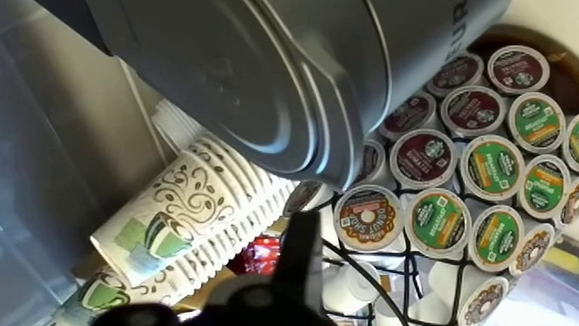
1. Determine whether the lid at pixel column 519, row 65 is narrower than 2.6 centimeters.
No
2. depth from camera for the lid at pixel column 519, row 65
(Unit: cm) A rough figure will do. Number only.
55
